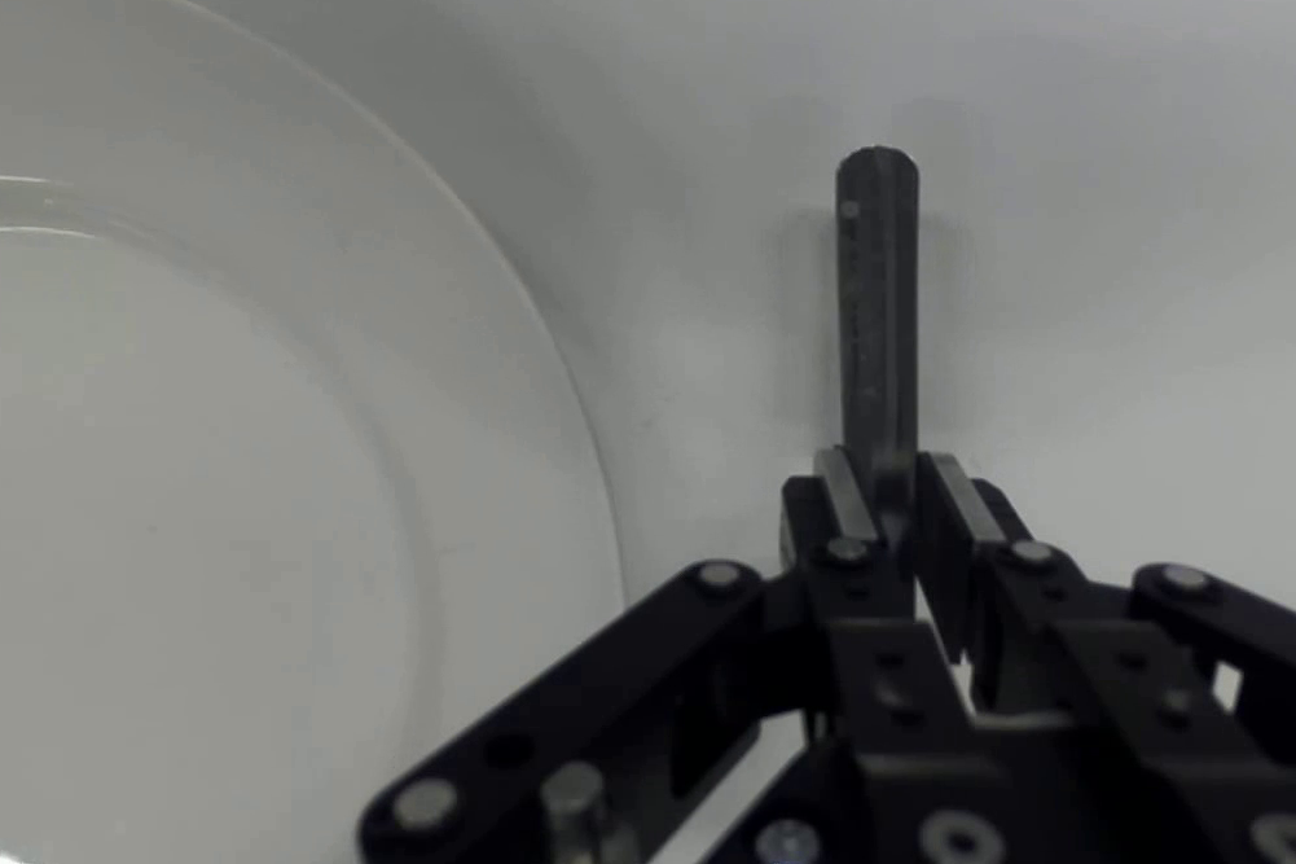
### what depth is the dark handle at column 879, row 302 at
6.5 in

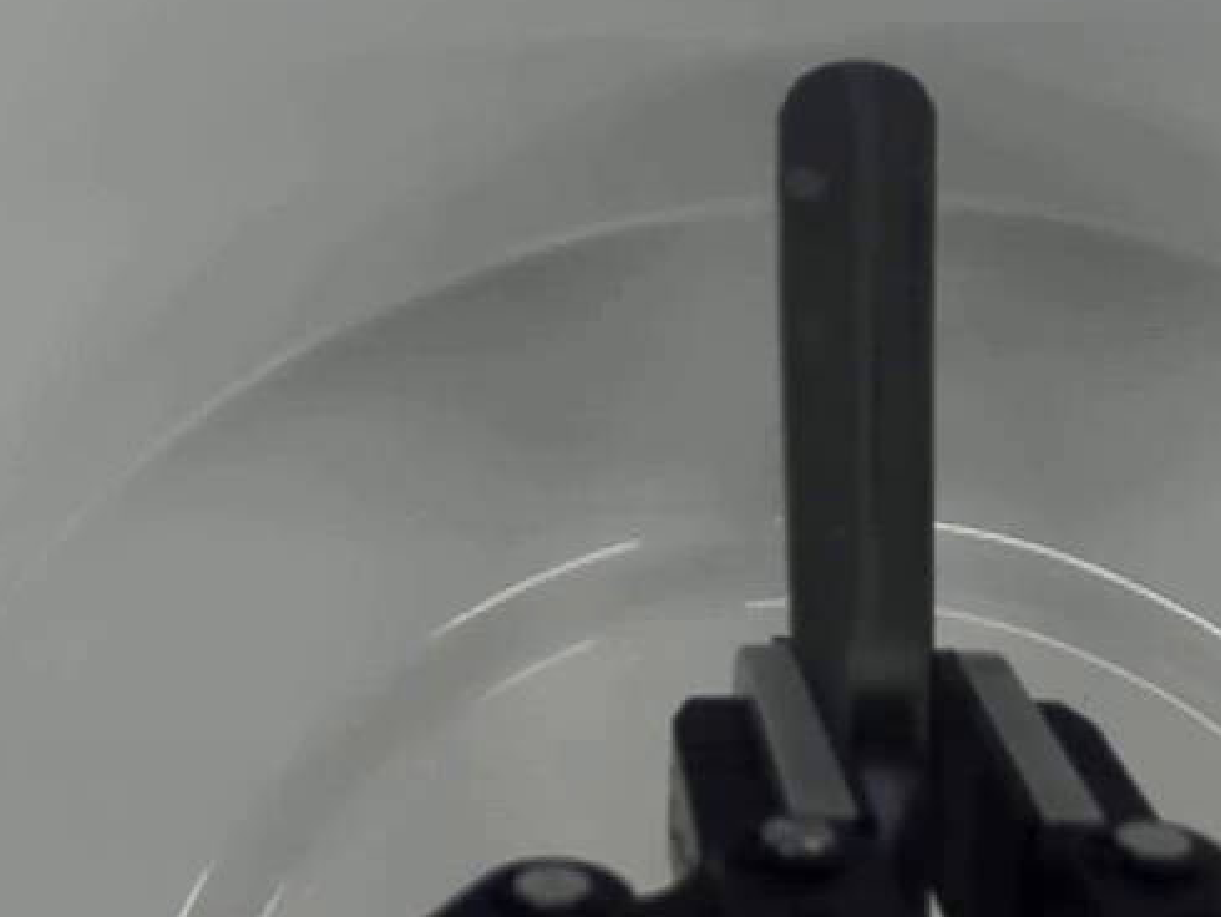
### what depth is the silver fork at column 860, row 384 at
6.5 in

